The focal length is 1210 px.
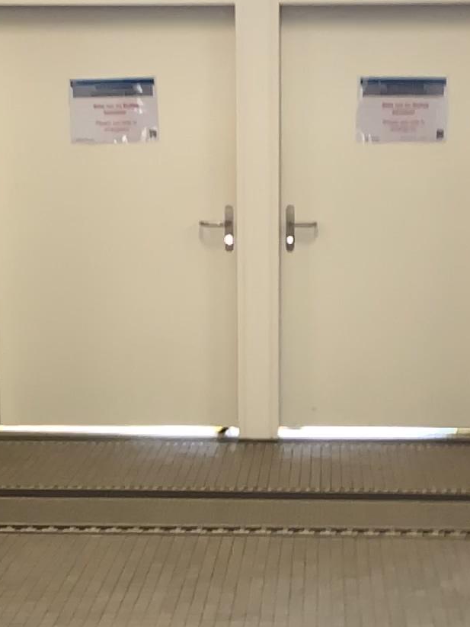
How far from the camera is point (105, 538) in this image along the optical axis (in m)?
4.33

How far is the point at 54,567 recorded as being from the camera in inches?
159

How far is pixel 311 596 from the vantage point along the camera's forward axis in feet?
12.3

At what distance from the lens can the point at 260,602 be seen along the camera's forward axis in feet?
12.2
